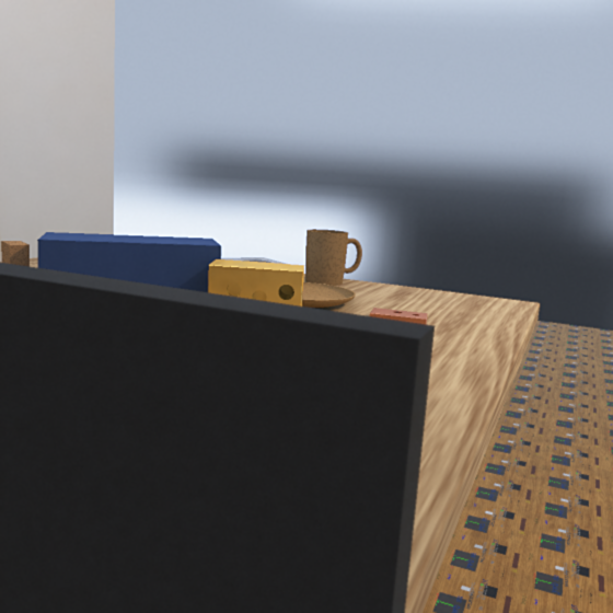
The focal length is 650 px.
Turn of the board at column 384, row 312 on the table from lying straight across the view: 13 deg
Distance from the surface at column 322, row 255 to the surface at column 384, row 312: 26.8 cm
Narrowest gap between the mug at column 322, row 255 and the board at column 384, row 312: 23.1 cm
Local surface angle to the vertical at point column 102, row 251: 0 deg
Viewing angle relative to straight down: 79 deg
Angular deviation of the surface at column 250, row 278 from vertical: 0 deg
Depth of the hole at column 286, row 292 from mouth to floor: 4.0 cm
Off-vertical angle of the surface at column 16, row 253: 0 deg
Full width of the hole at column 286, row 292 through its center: 2.0 cm
